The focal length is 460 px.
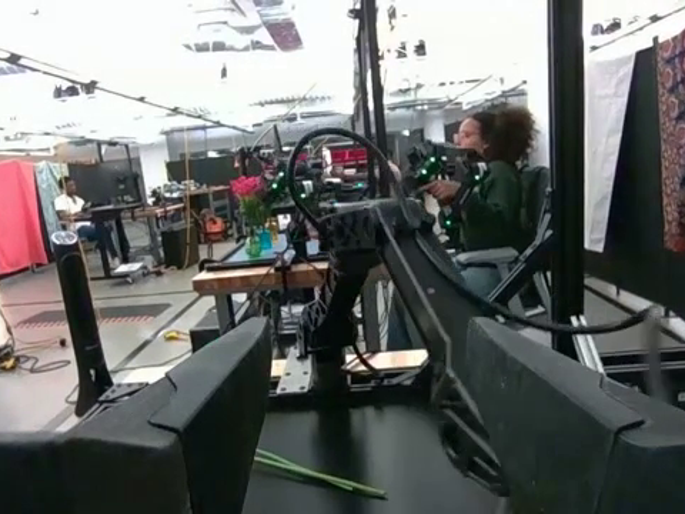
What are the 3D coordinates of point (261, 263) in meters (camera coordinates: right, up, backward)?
(-0.324, -0.026, -1.854)

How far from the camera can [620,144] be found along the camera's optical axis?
3.157 meters

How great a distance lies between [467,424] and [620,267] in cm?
364.1

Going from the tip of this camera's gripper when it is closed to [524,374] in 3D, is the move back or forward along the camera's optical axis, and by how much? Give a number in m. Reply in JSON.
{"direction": "back", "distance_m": 0.030}

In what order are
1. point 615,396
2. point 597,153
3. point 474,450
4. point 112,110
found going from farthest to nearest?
1. point 112,110
2. point 597,153
3. point 474,450
4. point 615,396

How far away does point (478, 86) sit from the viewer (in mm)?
4990

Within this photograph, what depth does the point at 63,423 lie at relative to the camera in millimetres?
2414

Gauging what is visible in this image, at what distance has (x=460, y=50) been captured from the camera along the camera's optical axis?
490.5 centimetres

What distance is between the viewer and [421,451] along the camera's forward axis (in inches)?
22.36

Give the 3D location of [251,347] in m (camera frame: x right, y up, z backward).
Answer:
(-0.017, -0.017, -0.085)

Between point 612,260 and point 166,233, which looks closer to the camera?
point 612,260

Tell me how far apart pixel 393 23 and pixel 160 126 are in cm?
273.8

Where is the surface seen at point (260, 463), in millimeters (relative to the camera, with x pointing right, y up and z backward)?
(-103, -259, -574)

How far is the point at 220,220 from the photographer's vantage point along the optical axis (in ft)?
17.619

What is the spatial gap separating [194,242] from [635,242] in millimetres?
4393

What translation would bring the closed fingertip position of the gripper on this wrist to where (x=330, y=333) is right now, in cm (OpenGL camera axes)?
(-2.5, -9.0, -55.5)

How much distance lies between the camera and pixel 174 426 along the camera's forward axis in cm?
5.8

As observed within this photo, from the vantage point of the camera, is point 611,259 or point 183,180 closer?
point 611,259

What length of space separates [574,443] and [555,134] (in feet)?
2.106

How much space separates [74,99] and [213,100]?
1.439m

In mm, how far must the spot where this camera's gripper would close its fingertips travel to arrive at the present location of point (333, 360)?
624

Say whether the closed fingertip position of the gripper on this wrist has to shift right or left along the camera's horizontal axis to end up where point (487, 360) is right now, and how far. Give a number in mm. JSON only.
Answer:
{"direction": "right", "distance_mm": 22}

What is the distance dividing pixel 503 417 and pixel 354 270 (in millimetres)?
423

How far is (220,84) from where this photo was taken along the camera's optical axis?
5017mm

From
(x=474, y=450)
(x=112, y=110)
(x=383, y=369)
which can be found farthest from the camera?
(x=112, y=110)

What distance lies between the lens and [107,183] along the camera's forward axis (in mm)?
5117

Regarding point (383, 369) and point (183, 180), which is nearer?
point (383, 369)
